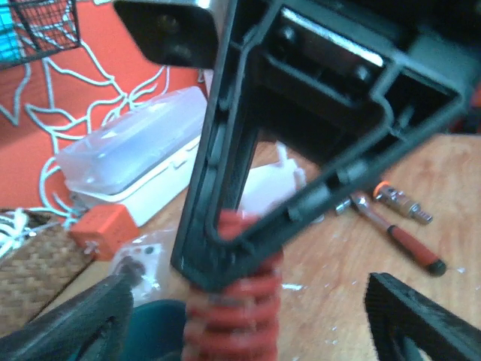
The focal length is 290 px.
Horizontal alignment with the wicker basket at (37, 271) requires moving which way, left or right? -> Left.
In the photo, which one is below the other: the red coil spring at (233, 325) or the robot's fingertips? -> The red coil spring at (233, 325).
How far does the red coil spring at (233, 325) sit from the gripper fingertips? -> 20 mm.
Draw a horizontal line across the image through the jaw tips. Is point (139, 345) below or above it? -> Below.
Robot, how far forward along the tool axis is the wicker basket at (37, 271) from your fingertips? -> 196 mm.
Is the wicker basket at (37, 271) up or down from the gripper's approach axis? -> Down.
